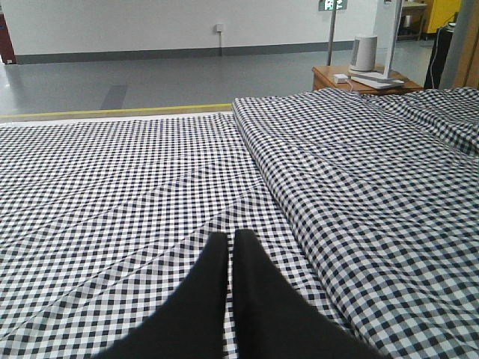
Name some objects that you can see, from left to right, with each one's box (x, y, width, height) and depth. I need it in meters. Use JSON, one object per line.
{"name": "checkered tablecloth", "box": [0, 114, 346, 244], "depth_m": 0.865}
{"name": "checkered tablecloth", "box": [234, 89, 245, 269], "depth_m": 0.753}
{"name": "white cylindrical container", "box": [350, 34, 27, 37], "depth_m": 1.894}

